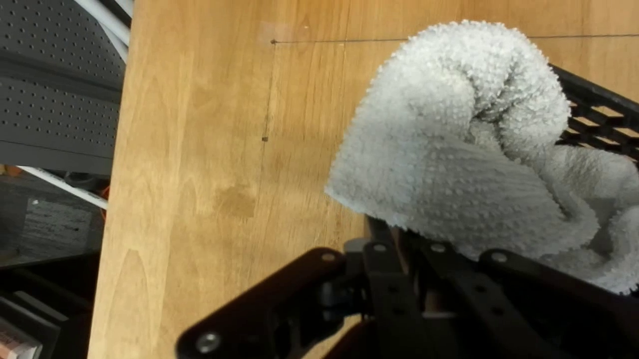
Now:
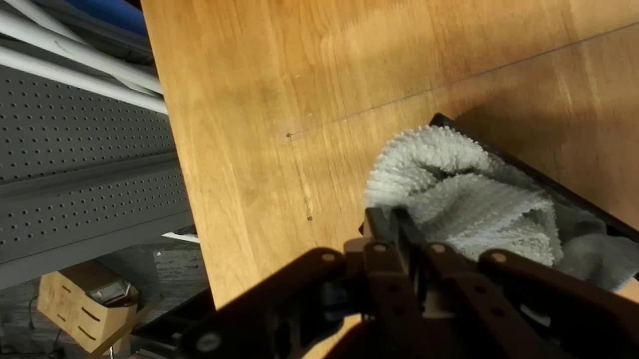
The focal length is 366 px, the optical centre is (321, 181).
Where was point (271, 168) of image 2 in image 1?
[240, 72]
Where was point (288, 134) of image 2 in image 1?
[274, 41]
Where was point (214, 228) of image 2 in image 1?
[143, 122]
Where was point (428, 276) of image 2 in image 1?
on the gripper
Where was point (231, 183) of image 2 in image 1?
[185, 76]
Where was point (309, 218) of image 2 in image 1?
[264, 139]
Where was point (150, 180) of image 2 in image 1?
[64, 103]
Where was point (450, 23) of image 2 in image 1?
out of view
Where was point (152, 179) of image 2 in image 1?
[67, 103]
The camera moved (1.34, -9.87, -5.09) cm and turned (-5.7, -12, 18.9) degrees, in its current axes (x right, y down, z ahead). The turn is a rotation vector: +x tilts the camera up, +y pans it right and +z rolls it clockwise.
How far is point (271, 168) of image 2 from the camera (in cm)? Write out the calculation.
Match in image 1: (240, 72)
Lens distortion: small
With the camera's turn undone = (240, 72) rotated by (5.7, 12, -18.9) degrees = (279, 56)
Disparity in y = 56 - 168 = -112 px
Pixels from centre = 56 - 181 = -125 px
Depth = (focal length * move down - pixels from centre * move ahead) / disparity = (366 * (-9.87) - (-125) * (-5.09)) / (-112) = (-3612.42 - 636.25) / (-112) = -4248.67 / (-112) = 37.9 cm
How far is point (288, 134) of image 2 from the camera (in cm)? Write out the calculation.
Match in image 1: (274, 41)
Lens distortion: small
With the camera's turn undone = (274, 41) rotated by (5.7, 12, -18.9) degrees = (299, 12)
Disparity in y = 12 - 134 = -122 px
Pixels from centre = 12 - 181 = -169 px
Depth = (focal length * move down - pixels from centre * move ahead) / disparity = (366 * (-9.87) - (-169) * (-5.09)) / (-122) = (-3612.42 - 860.21) / (-122) = -4472.63 / (-122) = 36.7 cm
